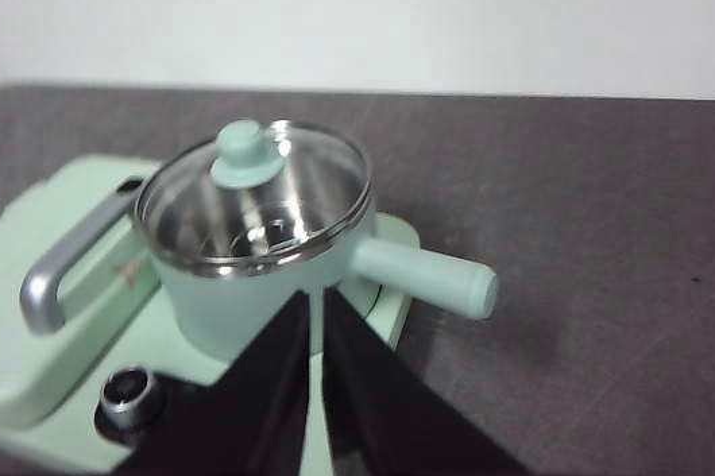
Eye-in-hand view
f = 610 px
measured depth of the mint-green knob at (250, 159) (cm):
37.1
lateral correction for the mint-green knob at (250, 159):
left
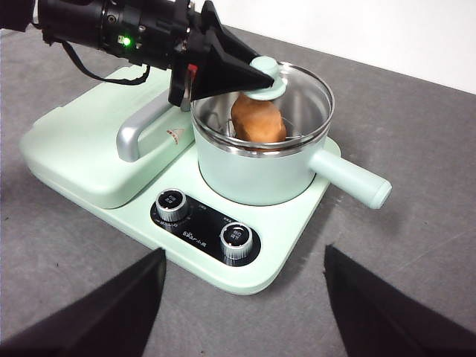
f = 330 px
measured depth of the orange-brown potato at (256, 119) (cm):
35.8
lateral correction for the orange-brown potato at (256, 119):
right
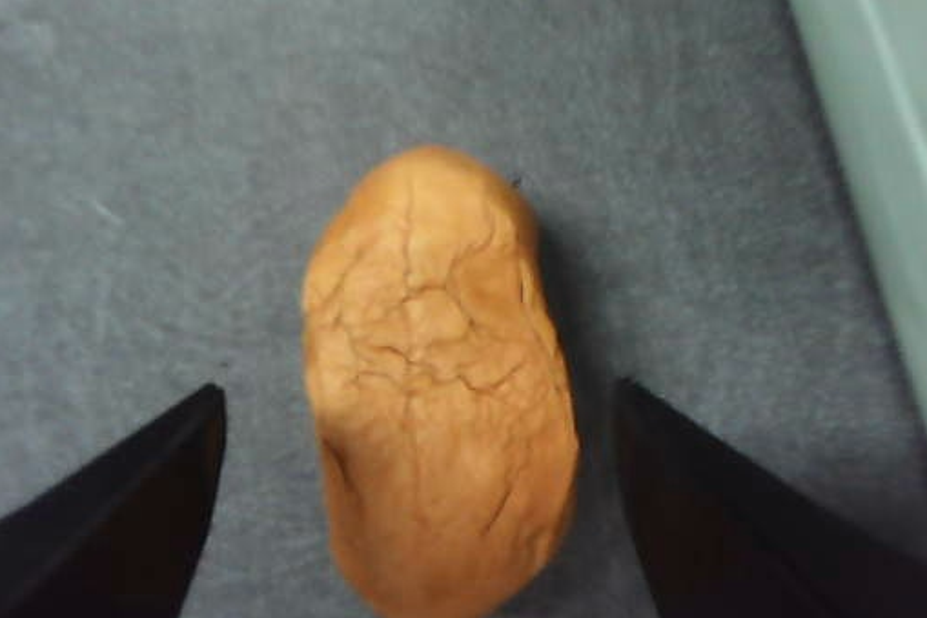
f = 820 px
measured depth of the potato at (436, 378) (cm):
14.7
